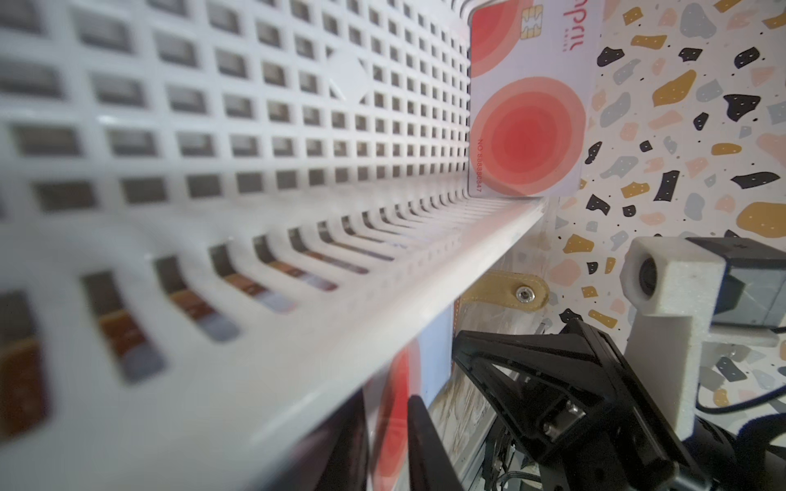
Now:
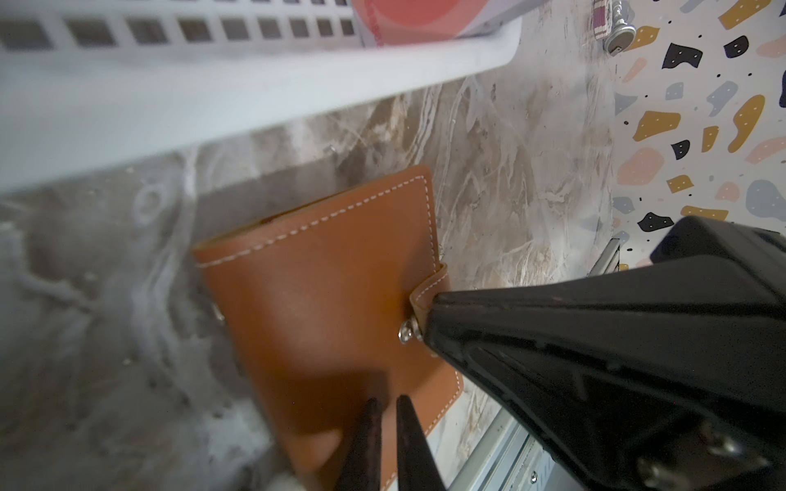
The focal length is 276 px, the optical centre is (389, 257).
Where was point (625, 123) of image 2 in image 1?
[559, 237]
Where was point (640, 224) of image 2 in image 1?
[561, 315]
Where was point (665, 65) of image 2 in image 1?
[587, 207]
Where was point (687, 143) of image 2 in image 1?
[596, 264]
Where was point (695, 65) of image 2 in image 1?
[605, 213]
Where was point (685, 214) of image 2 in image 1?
[591, 315]
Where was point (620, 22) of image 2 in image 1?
hidden
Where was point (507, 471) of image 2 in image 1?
out of view
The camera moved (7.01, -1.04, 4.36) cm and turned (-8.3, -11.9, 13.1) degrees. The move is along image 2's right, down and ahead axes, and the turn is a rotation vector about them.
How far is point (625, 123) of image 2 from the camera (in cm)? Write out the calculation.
Match in image 1: (559, 237)
Lens distortion: small, but non-square pixels can throw off triangulation
Estimated depth: about 46.4 cm
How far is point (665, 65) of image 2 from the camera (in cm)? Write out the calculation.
Match in image 1: (587, 207)
Lens distortion: small, but non-square pixels can throw off triangulation
Estimated depth: about 41.8 cm
